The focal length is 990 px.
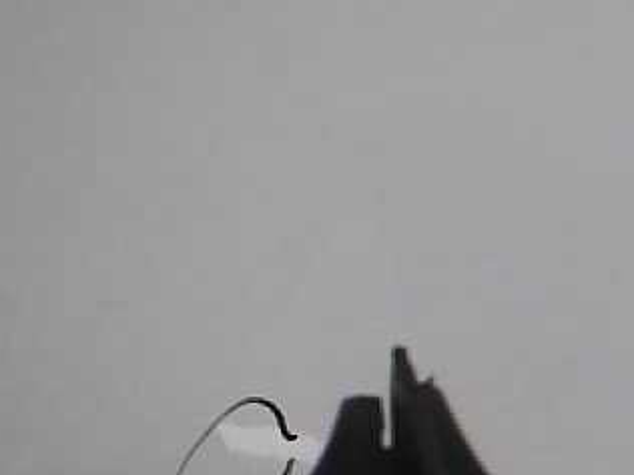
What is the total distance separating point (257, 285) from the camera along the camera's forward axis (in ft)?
1.715

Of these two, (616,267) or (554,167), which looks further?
(554,167)

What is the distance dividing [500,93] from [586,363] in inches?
5.78

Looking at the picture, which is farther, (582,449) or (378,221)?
(378,221)

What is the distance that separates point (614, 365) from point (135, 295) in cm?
27.0

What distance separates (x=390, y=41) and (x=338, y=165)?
76mm

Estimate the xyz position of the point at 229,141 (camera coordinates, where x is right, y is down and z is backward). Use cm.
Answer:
(-4.9, -5.5, -56.3)

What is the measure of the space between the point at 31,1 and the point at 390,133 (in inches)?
12.15

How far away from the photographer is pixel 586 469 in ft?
1.322

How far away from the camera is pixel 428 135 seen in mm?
503

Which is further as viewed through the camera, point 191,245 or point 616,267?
point 191,245

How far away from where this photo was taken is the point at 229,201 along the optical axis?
0.549 m

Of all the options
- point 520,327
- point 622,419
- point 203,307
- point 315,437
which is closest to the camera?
point 622,419

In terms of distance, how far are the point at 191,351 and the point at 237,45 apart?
184 mm

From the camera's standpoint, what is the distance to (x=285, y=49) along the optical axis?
56.7 centimetres

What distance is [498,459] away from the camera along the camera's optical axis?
42.3 centimetres

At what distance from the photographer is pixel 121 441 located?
533mm

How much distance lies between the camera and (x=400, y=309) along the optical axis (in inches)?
18.76

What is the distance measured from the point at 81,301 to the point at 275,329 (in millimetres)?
129

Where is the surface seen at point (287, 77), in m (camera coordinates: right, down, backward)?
(-0.016, -0.091, -0.560)

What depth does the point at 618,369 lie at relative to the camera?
1.346 feet

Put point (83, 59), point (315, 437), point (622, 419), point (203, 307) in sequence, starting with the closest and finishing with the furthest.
point (622, 419), point (315, 437), point (203, 307), point (83, 59)

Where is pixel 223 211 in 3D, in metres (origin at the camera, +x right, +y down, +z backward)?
(-0.051, -0.015, -0.548)
